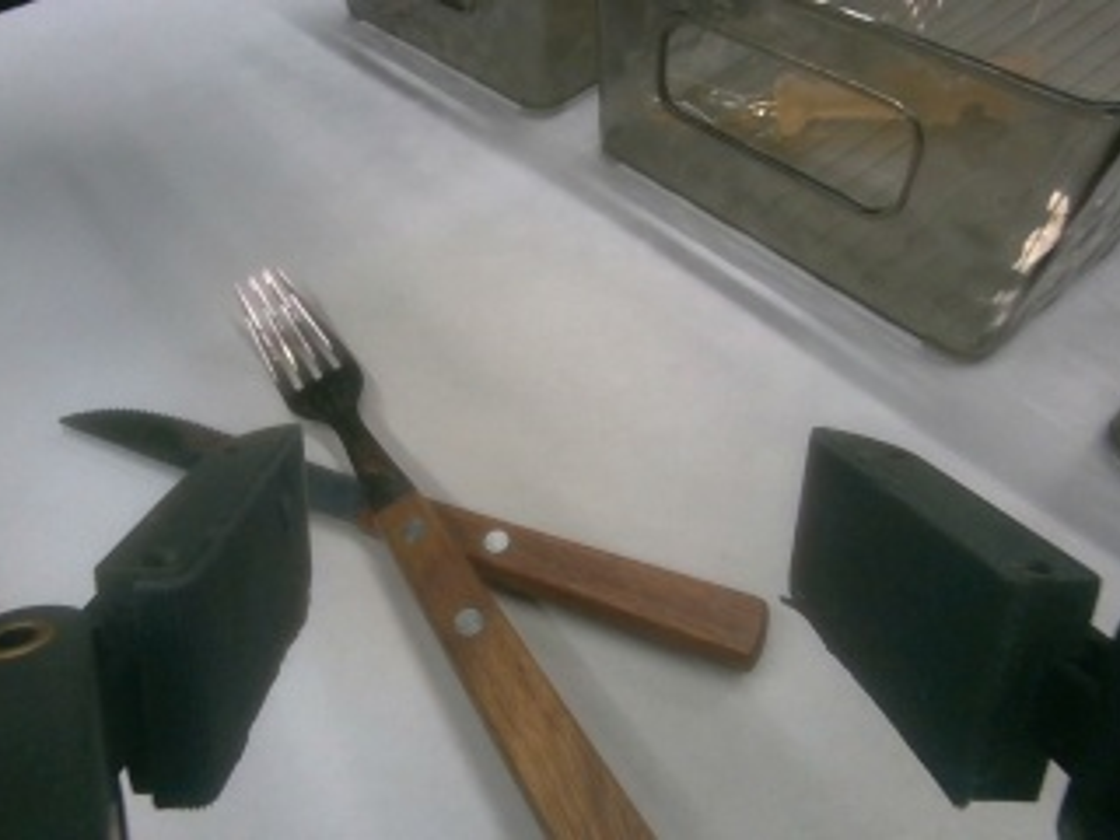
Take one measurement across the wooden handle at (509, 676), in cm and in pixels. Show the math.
Actual size ≈ 1.4 cm
Edges: (472, 701), (534, 660)
Apparent size = √((534 - 472)² + (701 - 660)²) = 74 px
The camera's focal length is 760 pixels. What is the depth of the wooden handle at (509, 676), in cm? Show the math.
Depth = focal length × actual size / apparent size = 760 × 1.4 / 74 = 14.4 cm
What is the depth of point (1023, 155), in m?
0.16
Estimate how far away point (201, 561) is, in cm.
6.7
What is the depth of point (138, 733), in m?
0.07
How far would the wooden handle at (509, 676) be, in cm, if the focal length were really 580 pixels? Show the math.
Depth = focal length × actual size / apparent size = 580 × 1.4 / 74 = 11.0 cm
